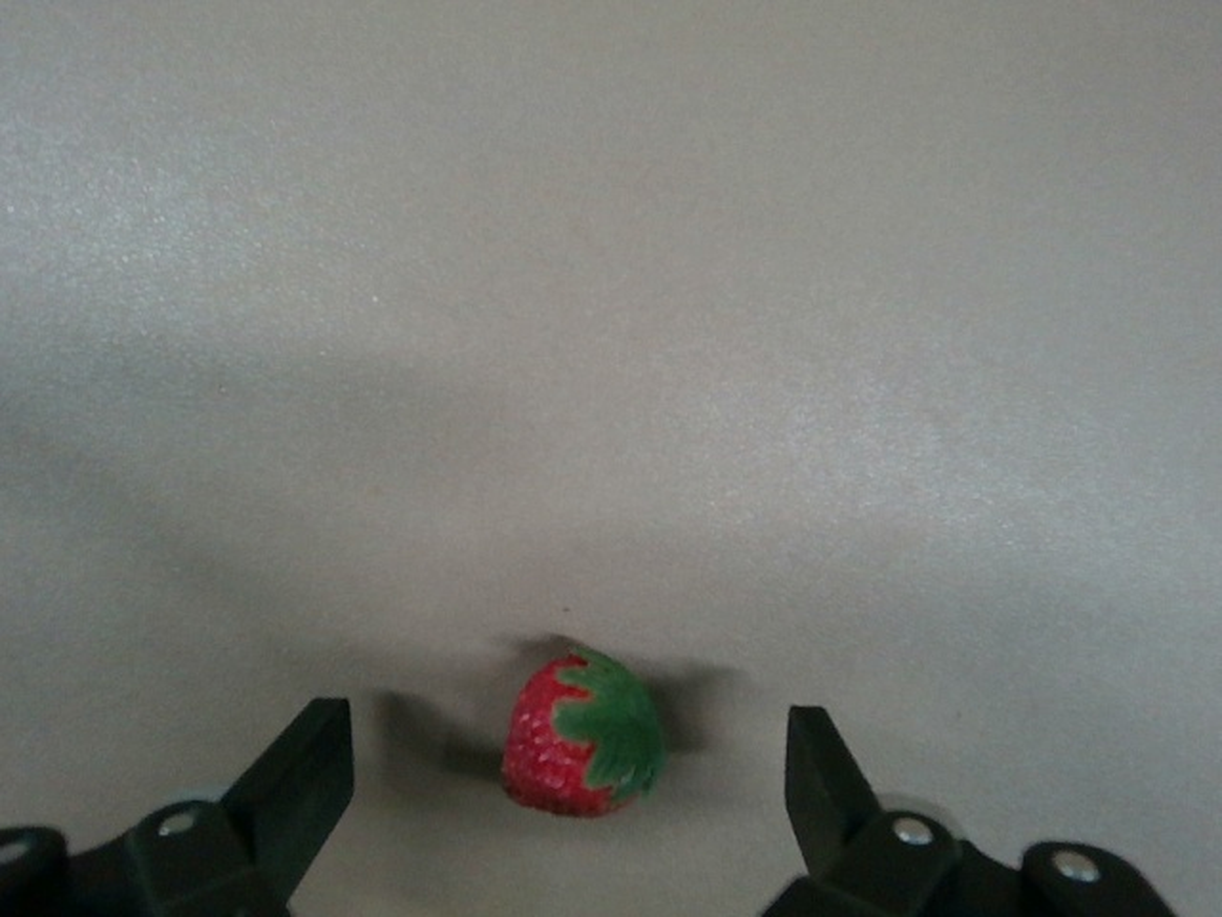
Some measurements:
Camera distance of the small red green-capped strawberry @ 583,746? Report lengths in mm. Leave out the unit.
143

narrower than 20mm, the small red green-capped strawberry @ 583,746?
nope

